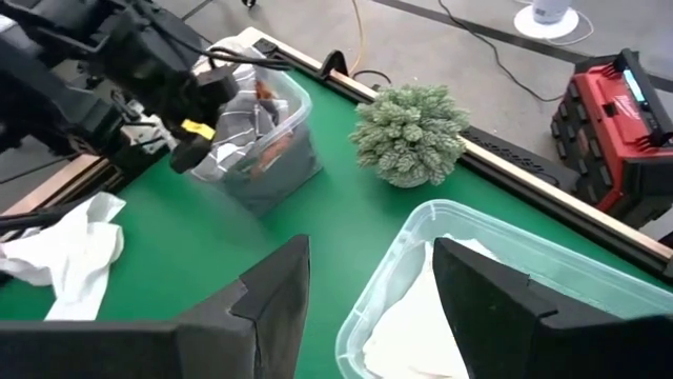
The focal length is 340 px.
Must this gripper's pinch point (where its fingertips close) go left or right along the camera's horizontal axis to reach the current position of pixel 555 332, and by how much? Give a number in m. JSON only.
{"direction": "right", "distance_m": 0.024}

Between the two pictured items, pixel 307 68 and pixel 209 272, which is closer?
pixel 209 272

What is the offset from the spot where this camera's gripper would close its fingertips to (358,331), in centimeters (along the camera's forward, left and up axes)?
(19.1, -0.5, -10.5)

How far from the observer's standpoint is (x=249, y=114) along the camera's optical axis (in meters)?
0.468

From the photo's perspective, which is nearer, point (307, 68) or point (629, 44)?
point (307, 68)

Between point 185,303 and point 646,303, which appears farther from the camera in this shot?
point 185,303

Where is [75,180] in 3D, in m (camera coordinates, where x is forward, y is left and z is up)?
(0.682, 0.536, 0.021)

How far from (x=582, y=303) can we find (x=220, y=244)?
541 millimetres

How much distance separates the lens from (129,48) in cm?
34.6

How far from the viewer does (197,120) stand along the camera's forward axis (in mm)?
434

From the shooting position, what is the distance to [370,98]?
2.001ft

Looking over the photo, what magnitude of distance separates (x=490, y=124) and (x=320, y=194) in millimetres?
1262

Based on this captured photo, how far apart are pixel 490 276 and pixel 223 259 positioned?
1.673 feet

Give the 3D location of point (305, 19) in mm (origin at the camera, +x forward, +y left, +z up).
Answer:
(2306, 236, 1164)

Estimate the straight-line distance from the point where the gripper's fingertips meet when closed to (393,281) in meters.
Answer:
0.241

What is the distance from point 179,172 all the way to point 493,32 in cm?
195.8

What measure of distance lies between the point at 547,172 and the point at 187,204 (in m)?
0.749

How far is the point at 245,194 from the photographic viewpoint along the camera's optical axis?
49.0 cm

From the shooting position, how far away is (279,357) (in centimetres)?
7.1

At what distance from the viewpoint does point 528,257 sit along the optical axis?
310mm

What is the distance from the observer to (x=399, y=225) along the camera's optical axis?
495 mm

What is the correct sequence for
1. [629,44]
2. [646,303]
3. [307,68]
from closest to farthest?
[646,303], [307,68], [629,44]

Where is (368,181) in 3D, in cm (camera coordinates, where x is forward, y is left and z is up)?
(54.4, -4.5, 1.5)

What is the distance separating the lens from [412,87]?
1.448 feet

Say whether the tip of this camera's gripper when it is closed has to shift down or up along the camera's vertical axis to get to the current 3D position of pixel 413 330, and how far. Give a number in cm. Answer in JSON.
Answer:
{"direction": "down", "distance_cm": 11.5}

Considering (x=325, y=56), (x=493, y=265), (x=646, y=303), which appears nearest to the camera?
(x=493, y=265)

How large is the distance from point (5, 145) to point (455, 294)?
3.390 ft
